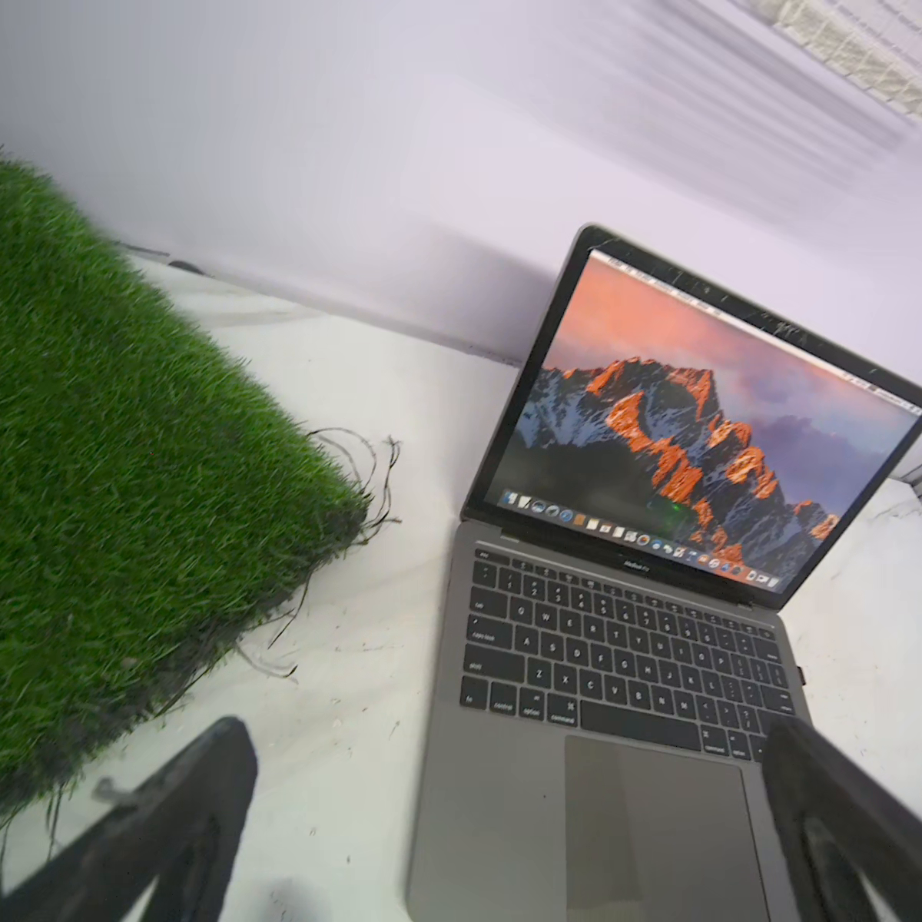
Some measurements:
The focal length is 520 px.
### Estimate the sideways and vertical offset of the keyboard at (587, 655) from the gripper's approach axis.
Right 1.9 inches and down 7.4 inches

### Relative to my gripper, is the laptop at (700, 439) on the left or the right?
Right

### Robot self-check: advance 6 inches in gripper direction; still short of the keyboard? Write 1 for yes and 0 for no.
1

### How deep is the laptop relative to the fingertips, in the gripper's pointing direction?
10.7 inches

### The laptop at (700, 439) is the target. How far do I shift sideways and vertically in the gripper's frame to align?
Right 5.2 inches and down 2.8 inches

